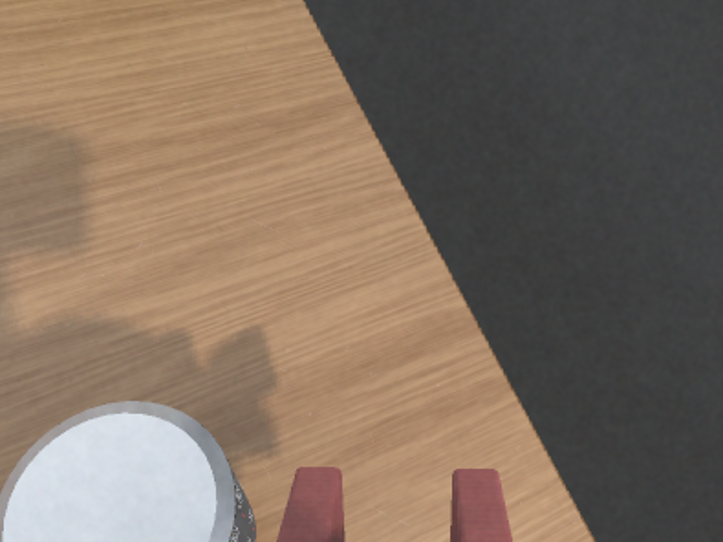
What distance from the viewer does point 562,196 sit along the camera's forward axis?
1.808 ft

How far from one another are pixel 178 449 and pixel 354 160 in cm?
24.0

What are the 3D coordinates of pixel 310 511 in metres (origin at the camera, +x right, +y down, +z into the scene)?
(-0.009, 0.043, 0.105)

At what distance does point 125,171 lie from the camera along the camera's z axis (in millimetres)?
334

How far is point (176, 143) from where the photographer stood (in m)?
0.35

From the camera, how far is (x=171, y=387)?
0.28 m

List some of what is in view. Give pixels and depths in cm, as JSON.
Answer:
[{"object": "can", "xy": [121, 519], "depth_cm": 13.7}]

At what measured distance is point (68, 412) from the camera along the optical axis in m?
0.27

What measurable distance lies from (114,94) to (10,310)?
0.452 ft

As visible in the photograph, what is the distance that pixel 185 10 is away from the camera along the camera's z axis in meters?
0.39

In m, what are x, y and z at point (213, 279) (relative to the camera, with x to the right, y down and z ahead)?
(-0.076, 0.004, 0.311)

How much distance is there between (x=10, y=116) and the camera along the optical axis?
1.117ft

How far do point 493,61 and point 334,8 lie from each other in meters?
0.42

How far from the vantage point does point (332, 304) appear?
31.3 cm
